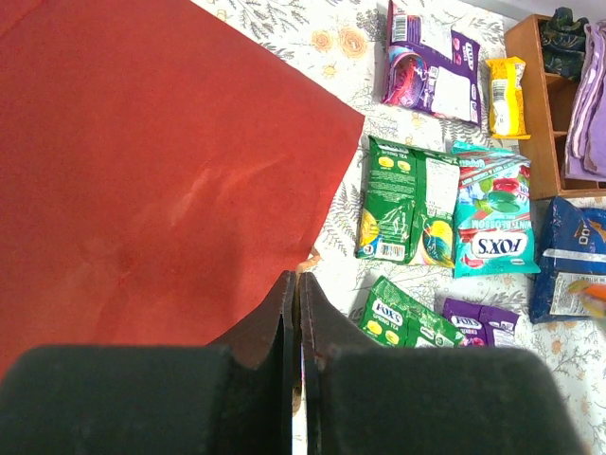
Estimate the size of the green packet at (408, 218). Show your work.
Physical size ~ 14.3 cm
Endpoints: (404, 262), (417, 147)
Size in the image = sqrt((417 - 404)**2 + (262 - 147)**2) = 116 px
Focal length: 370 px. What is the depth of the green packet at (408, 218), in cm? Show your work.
Depth = focal length * physical size / size in the image = 370 * 14.3 / 116 = 45.6 cm
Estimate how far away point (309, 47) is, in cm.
43.5
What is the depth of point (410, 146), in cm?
45.2
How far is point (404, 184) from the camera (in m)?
0.433
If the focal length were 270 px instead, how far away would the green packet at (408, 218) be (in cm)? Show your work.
Depth = focal length * physical size / size in the image = 270 * 14.3 / 116 = 33.3 cm
